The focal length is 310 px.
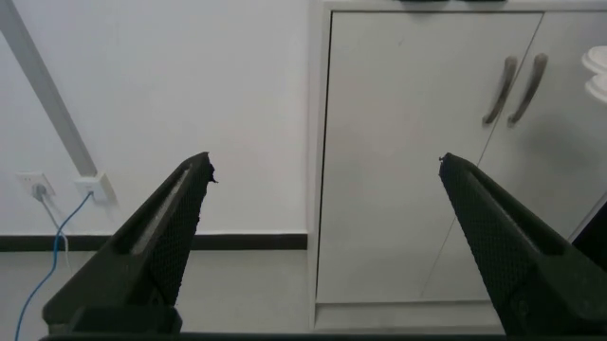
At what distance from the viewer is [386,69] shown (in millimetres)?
336

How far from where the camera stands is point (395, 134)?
1.268 ft

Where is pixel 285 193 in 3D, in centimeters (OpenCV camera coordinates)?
(-3.4, 4.7, 74.1)

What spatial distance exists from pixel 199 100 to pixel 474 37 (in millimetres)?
471

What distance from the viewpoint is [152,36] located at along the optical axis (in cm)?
53.3

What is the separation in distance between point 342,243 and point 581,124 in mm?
365

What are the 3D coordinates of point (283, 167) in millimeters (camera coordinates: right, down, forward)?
(-38, -15, 695)

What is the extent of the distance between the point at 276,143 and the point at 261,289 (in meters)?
0.37

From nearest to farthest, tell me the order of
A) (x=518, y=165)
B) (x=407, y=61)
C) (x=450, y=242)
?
1. (x=407, y=61)
2. (x=518, y=165)
3. (x=450, y=242)

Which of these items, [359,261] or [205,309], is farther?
[205,309]

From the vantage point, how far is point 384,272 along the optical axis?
1.910 feet

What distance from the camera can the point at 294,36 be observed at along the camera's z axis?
541mm

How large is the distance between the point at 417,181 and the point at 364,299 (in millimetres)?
330

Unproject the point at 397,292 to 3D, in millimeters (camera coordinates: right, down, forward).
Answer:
(200, 243, 631)

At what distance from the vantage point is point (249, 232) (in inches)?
32.03

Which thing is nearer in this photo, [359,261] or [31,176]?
[359,261]

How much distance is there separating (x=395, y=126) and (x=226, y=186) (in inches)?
18.00

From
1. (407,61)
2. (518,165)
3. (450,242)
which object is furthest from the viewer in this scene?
(450,242)

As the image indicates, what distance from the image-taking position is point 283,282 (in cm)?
77.9

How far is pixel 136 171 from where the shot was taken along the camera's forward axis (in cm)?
69.2

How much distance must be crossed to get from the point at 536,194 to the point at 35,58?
85.5 cm

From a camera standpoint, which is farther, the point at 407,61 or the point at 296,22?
the point at 296,22

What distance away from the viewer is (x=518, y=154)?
41.5cm
